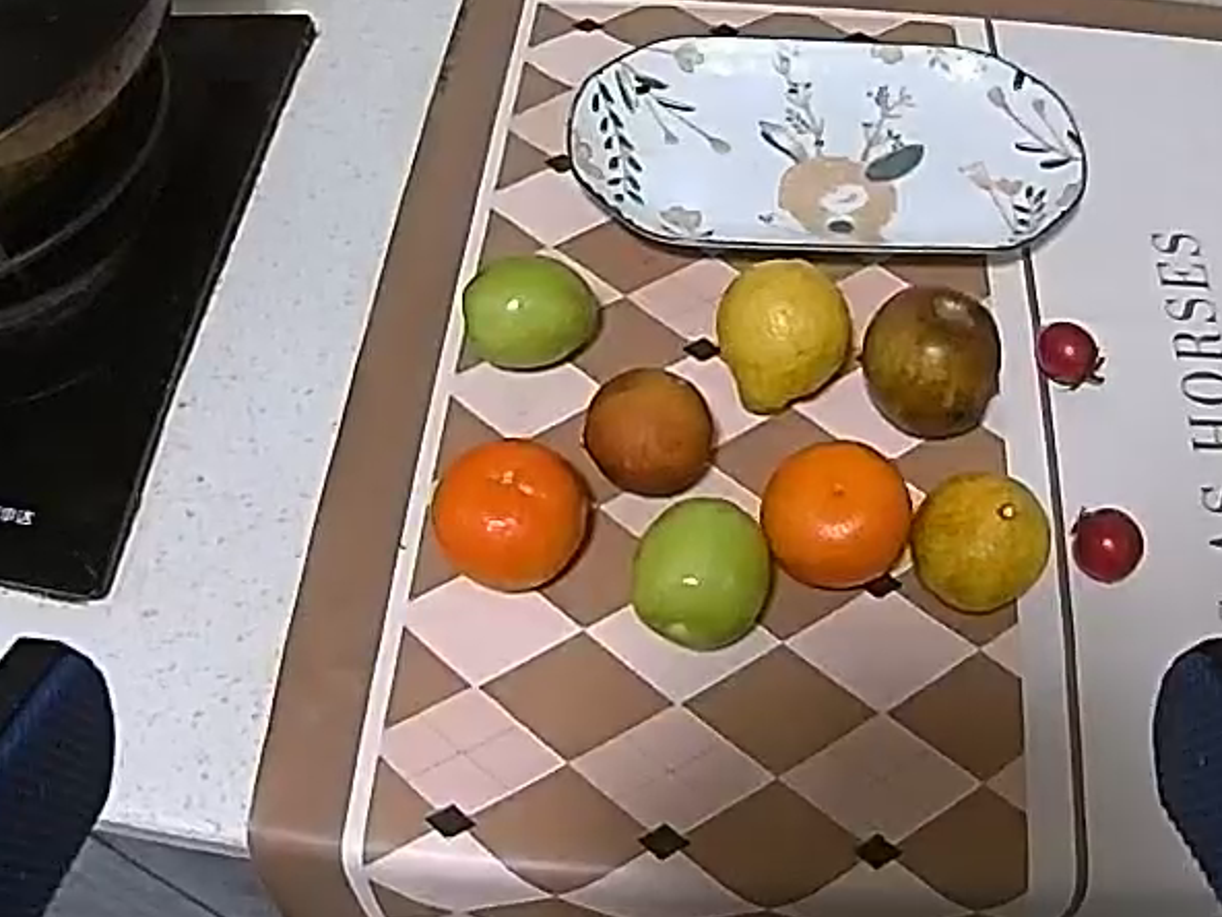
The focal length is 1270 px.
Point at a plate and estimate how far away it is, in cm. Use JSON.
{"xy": [828, 149], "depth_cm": 67.4}
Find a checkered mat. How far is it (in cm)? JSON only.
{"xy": [725, 775], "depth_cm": 46.6}
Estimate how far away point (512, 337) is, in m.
0.564
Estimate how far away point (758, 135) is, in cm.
68.3
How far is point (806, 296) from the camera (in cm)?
55.6
